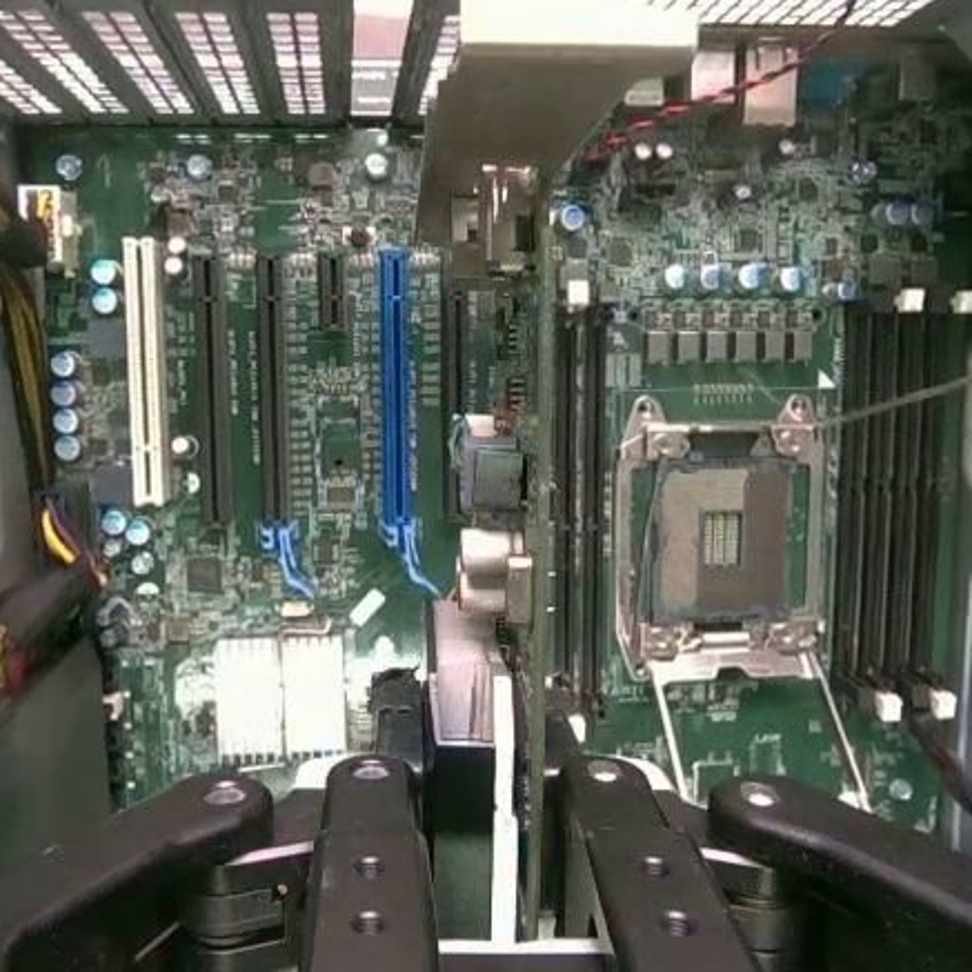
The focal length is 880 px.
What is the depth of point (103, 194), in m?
0.29
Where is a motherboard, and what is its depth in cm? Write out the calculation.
Position in the image: (294, 399)
Edge pixels: (57, 435), (956, 446)
Apparent size = √((956 − 57)² + (446 − 435)²) = 899 px
Actual size ≈ 31.8 cm
Depth = focal length × actual size ÷ apparent size = 880 × 31.8 ÷ 899 = 31.1 cm
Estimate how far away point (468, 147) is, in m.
0.11
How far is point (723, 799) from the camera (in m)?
0.10
